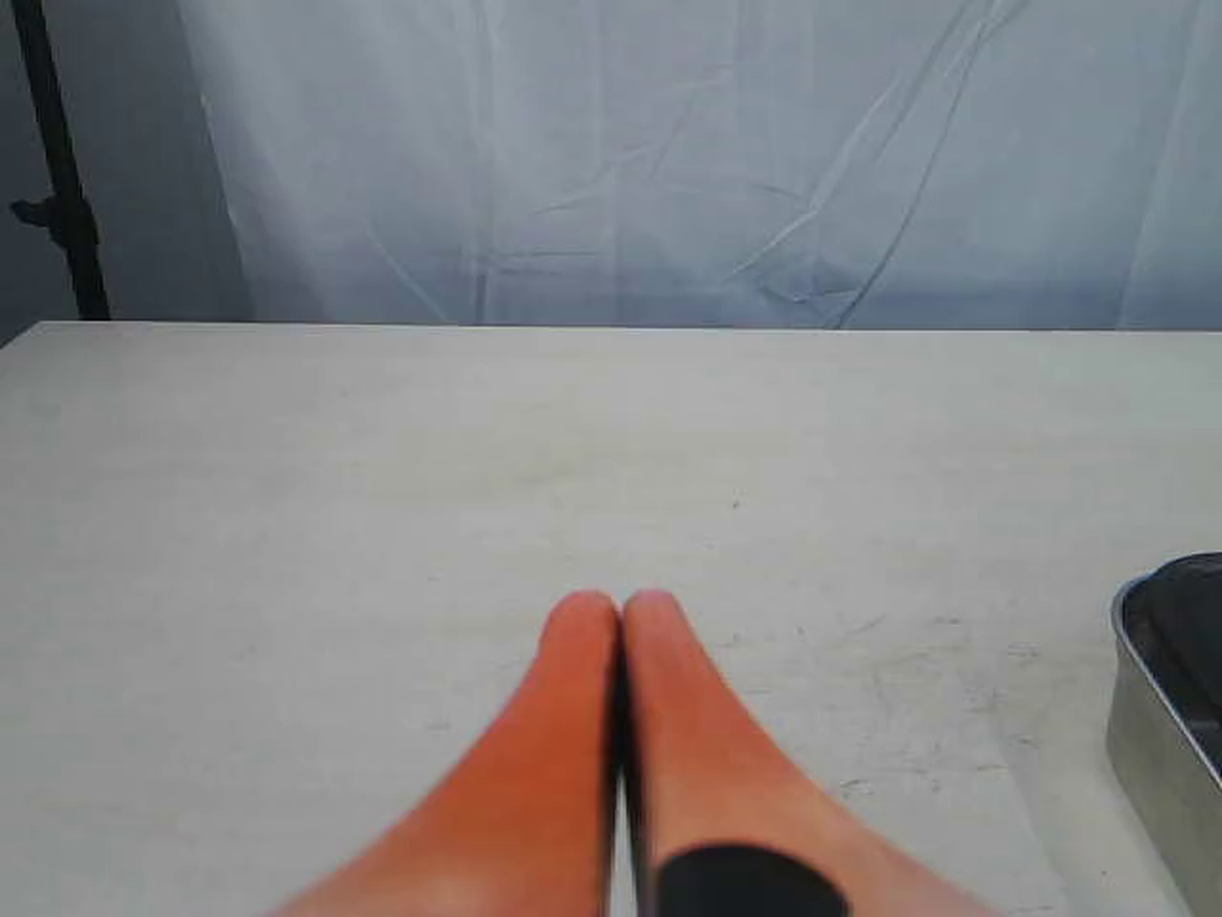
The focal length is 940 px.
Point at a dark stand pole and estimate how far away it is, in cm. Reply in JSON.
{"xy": [56, 174], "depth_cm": 68.5}
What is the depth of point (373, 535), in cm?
46.9
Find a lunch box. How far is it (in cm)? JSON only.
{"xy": [1169, 734], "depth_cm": 29.5}
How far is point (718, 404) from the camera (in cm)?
59.4
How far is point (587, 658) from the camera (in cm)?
9.7
